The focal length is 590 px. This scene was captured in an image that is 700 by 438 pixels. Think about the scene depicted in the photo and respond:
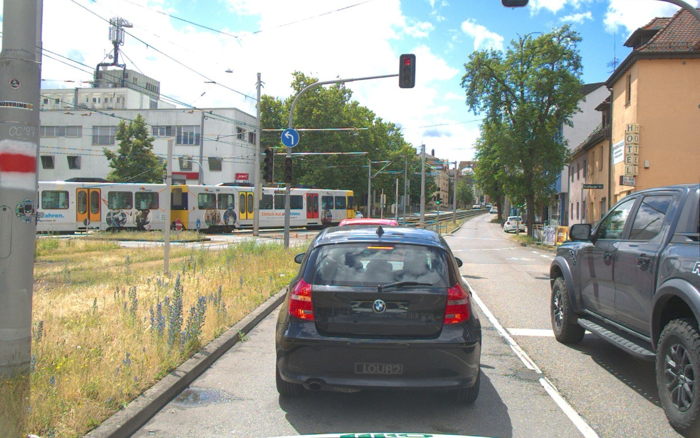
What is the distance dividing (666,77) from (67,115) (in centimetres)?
6864

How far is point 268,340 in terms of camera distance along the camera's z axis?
7379 millimetres

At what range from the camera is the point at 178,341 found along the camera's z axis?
582cm

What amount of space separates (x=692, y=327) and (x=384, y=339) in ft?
7.35

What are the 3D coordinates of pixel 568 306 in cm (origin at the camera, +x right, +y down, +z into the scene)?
(266, 108, 736)

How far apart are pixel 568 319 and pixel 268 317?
4293 millimetres

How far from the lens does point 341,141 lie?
72.9 meters

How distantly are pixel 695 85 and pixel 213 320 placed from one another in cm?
2626

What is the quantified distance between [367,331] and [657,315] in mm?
2576

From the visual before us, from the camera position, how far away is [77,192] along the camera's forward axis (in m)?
38.1

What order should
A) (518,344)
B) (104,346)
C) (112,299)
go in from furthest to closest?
(112,299) → (518,344) → (104,346)

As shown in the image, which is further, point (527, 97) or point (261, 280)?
point (527, 97)

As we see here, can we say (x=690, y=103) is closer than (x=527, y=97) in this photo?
Yes

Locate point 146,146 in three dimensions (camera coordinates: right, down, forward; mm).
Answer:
(-22263, -6963, 62439)

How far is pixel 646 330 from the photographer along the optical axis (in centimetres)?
534

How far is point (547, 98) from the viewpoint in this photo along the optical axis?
36926 mm

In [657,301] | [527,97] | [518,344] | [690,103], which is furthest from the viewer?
[527,97]

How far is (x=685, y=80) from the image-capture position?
26227mm

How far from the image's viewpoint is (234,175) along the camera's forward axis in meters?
68.7

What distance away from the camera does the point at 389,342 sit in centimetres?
423

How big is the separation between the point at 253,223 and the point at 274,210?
2380 millimetres

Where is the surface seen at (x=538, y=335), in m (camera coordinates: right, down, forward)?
(2.43, 1.52, 7.81)
